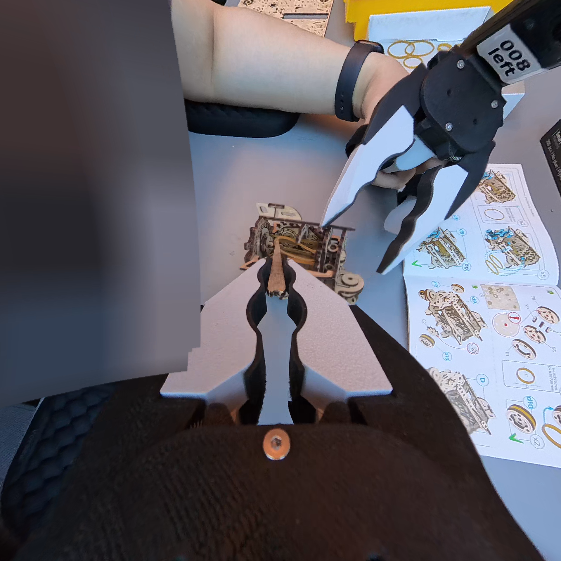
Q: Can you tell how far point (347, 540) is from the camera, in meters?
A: ~0.038 meters.
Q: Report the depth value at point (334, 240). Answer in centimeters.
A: ~18.9 centimeters.
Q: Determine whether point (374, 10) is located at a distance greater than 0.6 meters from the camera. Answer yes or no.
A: No.
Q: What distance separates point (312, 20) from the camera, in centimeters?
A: ~41.7 centimeters.
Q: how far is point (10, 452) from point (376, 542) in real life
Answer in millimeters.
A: ~530 millimeters.
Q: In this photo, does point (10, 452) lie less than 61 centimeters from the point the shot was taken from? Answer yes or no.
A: Yes.
